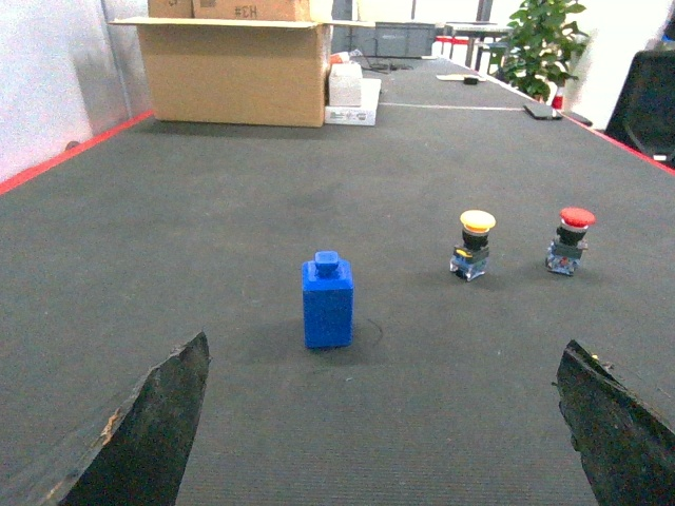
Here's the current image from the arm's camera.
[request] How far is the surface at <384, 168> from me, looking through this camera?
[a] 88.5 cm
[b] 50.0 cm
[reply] a
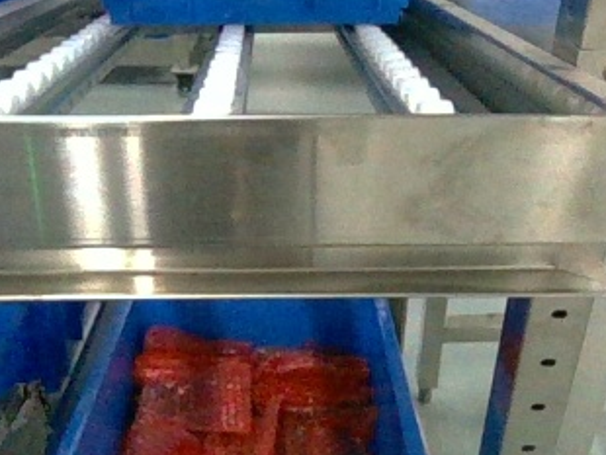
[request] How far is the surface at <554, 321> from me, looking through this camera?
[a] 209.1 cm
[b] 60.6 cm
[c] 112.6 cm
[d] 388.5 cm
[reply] b
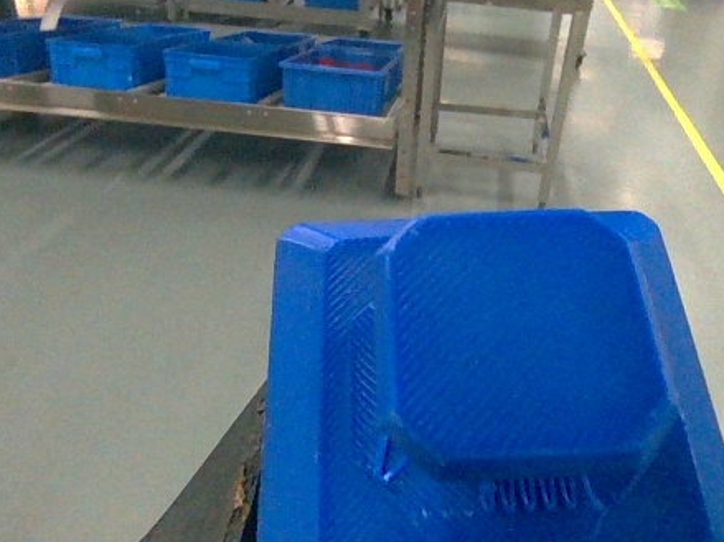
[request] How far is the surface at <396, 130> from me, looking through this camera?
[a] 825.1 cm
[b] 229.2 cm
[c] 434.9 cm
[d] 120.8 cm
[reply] b
